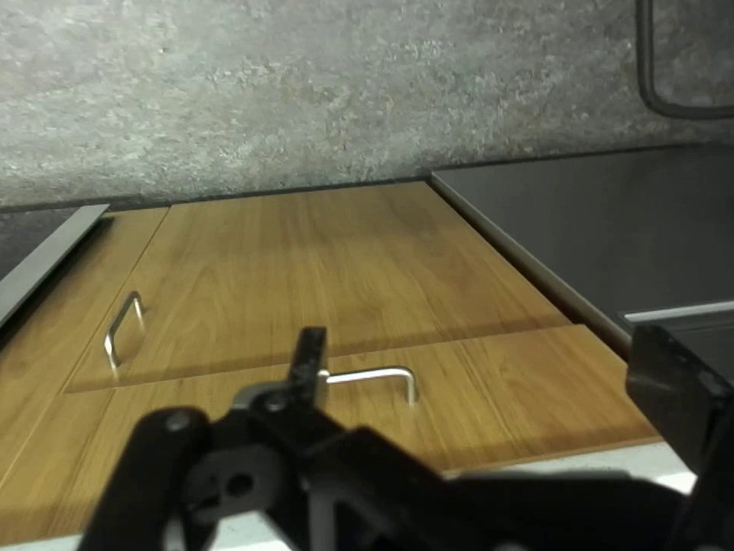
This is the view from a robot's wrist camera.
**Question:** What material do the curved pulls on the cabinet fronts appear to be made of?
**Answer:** The pulls appear to be made of metal with a silvery finish.

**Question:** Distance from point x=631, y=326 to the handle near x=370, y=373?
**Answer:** 23.0 cm

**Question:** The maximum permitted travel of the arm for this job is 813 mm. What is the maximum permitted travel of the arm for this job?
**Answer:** The maximum permitted travel of the arm is 813 mm.

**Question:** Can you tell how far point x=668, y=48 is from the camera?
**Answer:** 110.0 cm

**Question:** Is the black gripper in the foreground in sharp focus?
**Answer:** No, the gripper in the foreground appears blurred.

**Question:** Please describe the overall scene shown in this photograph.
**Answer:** The photograph shows wood-toned cabinet fronts with metal handles, beside a dark grey panel on the right. A mottled grey surface extends across the top of the view, and parts of a black gripper occupy the foreground.

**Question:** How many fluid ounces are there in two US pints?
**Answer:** 32 US fluid ounces

